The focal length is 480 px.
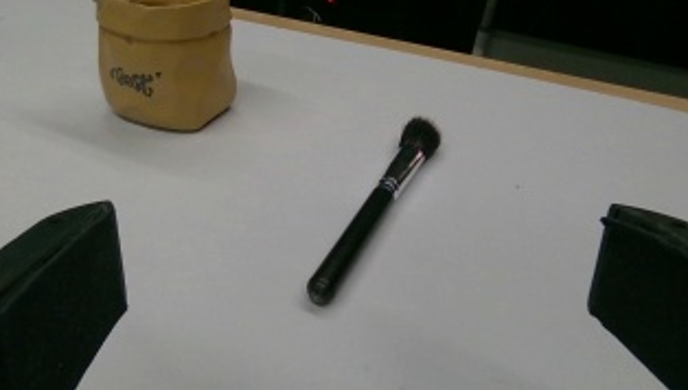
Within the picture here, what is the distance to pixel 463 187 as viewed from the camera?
262 millimetres

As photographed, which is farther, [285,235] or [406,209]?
[406,209]

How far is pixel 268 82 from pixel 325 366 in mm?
254

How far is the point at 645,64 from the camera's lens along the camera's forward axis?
57.15 inches

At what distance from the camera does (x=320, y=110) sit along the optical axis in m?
0.328

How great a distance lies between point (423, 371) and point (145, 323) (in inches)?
4.04

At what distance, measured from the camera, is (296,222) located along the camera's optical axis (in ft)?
0.745

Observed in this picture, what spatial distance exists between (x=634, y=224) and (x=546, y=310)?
0.397 feet

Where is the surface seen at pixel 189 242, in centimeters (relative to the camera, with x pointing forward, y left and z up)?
(21.1, 7.0, -2.1)

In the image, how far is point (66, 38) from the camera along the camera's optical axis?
41.3 centimetres

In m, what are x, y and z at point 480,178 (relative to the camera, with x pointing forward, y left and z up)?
(0.272, -0.076, 0.009)

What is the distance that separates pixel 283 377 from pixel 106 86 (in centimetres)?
22.3

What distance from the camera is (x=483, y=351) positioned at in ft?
0.575

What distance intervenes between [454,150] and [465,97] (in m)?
0.083

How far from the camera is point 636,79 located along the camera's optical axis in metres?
1.477

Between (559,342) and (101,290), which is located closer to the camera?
(101,290)

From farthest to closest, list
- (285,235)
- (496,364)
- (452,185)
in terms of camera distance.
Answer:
(452,185) > (285,235) > (496,364)

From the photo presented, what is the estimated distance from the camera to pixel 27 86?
32.9 cm

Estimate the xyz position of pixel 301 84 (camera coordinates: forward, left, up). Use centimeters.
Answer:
(36.4, 3.3, 8.5)

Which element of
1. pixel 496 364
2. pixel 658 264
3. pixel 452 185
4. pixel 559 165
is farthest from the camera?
pixel 559 165

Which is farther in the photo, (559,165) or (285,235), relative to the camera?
(559,165)

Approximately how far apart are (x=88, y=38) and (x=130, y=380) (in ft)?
1.214

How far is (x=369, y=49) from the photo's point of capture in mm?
441
